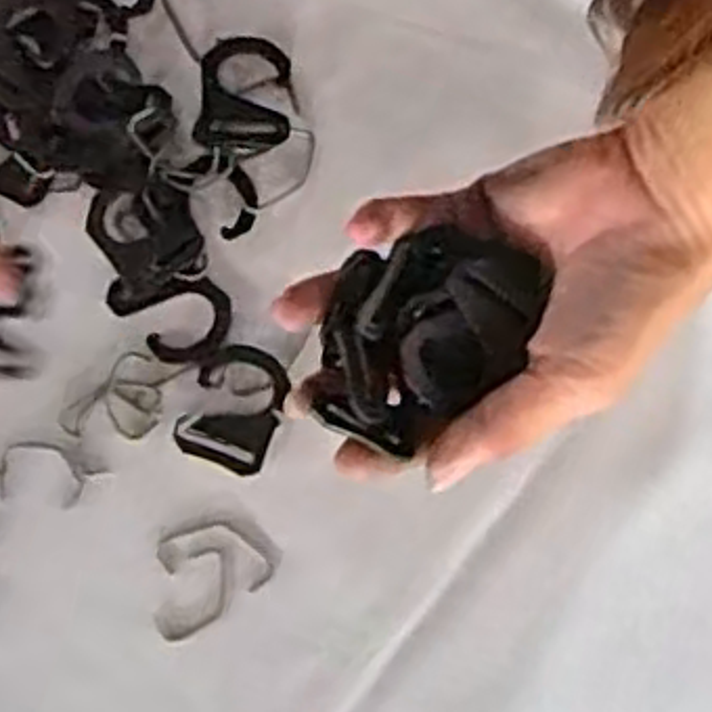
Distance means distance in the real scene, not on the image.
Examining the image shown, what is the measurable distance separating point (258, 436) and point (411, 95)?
0.467 ft

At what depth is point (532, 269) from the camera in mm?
373

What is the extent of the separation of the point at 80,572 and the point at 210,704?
2.52 inches

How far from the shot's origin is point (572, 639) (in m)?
0.43

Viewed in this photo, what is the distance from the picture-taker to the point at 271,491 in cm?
43.2

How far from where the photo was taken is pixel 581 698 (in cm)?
43.0

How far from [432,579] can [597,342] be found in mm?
127

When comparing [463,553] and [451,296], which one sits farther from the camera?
[463,553]

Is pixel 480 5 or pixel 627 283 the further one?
pixel 480 5

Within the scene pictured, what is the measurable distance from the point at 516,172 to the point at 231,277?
124mm

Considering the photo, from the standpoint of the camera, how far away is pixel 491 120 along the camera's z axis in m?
0.44

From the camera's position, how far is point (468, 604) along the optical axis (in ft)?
1.42

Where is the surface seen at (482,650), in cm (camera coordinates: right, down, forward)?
(4.4, 10.2, 43.1)

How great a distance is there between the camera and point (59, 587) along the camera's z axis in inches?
16.70

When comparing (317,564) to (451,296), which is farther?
(317,564)

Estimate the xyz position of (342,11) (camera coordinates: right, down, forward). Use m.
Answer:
(-0.005, -0.136, 0.459)

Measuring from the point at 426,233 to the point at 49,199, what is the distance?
0.16 metres

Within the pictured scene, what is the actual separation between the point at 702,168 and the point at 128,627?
24.7 centimetres

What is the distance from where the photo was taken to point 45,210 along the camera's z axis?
1.443 feet

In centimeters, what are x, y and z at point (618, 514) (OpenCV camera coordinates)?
(9.4, 5.6, 44.0)

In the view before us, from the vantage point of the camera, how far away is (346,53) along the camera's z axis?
0.46m
